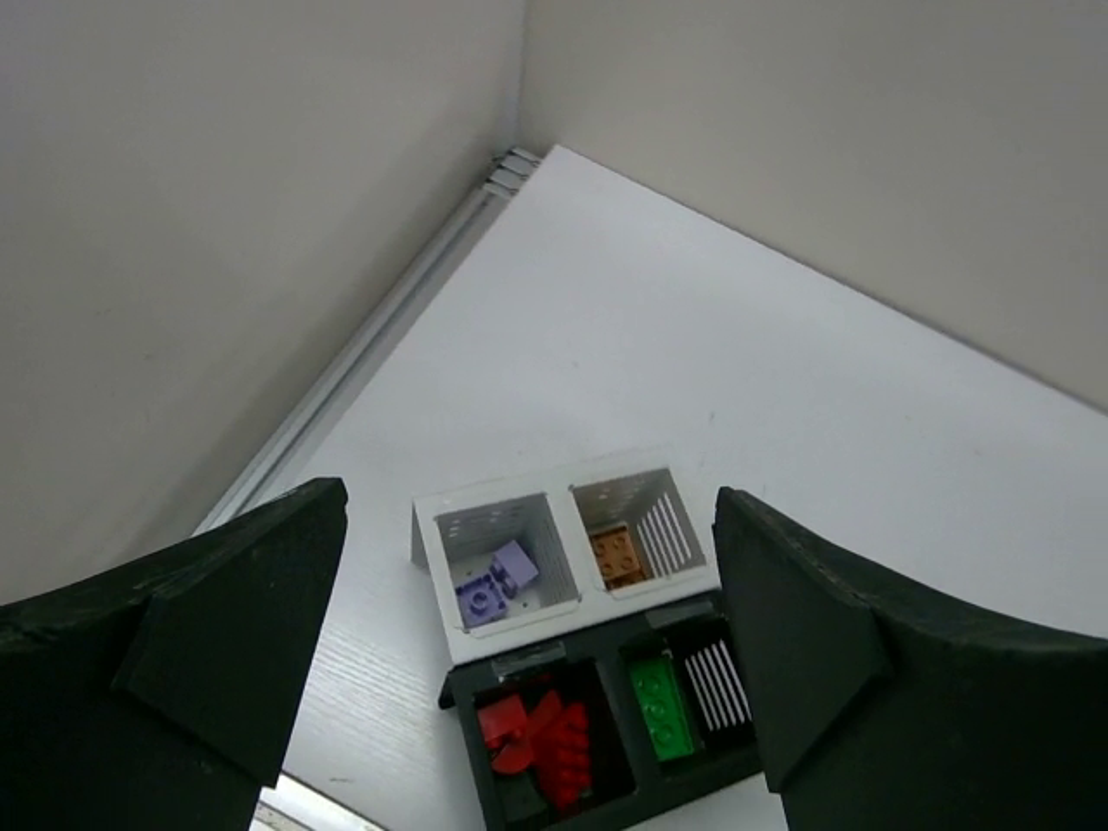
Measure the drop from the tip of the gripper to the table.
Roughly 40.4 centimeters.
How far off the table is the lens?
Roughly 54.1 centimeters.
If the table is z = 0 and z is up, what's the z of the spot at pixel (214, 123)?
Roughly 25.9 centimeters.
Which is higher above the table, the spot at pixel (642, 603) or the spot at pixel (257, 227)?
The spot at pixel (257, 227).
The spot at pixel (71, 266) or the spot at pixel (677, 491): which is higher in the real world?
The spot at pixel (71, 266).
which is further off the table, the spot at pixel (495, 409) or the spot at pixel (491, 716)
The spot at pixel (491, 716).
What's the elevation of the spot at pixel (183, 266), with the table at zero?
Roughly 19.3 centimeters.
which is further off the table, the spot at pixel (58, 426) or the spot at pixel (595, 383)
The spot at pixel (58, 426).
